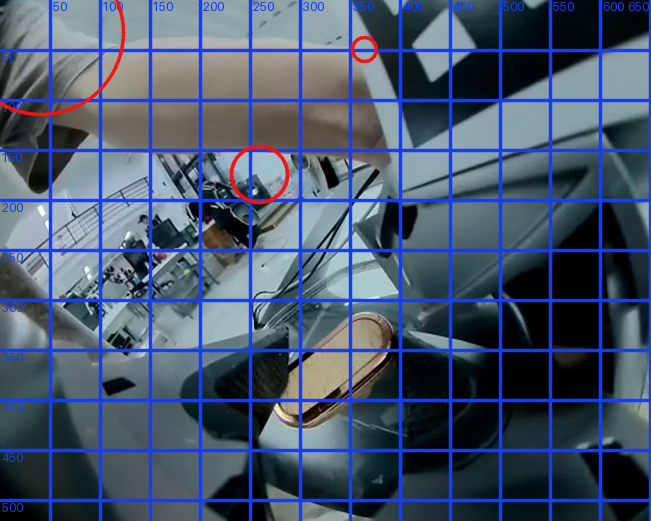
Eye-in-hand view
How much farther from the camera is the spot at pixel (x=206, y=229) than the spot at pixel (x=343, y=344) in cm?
299.7
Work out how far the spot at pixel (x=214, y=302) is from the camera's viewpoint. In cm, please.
243.9
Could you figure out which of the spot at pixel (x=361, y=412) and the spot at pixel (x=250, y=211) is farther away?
spot at pixel (x=250, y=211)
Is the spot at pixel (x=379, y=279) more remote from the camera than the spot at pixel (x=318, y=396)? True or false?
true
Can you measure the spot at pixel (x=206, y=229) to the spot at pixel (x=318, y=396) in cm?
372.2
